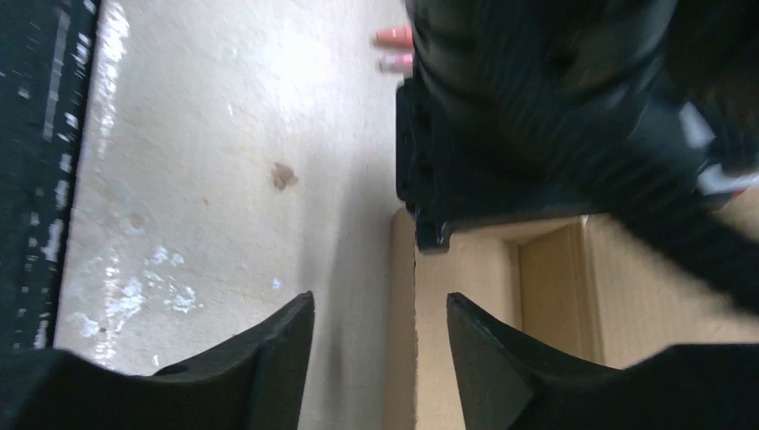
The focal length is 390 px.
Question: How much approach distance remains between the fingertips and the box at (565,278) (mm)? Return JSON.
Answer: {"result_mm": 53}

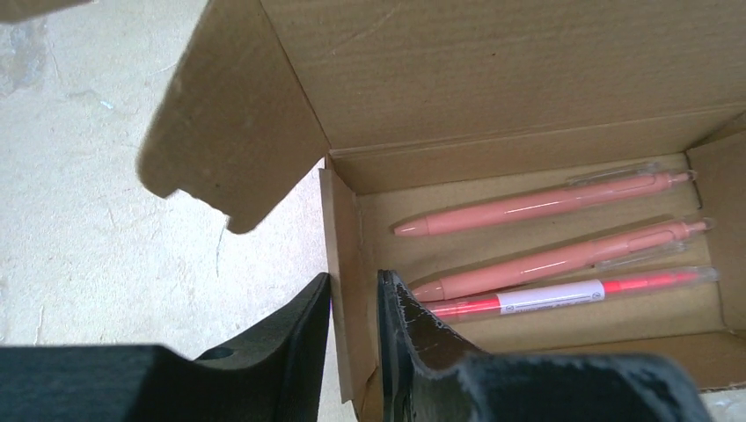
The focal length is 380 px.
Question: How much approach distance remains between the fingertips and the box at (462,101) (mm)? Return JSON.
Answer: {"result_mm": 27}

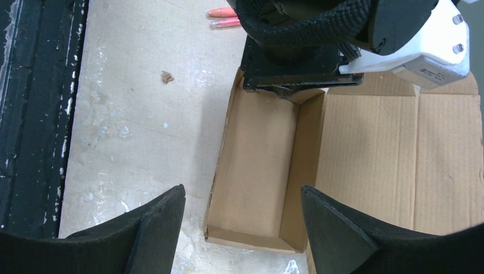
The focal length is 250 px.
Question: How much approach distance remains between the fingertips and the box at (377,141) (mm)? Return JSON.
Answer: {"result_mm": 87}

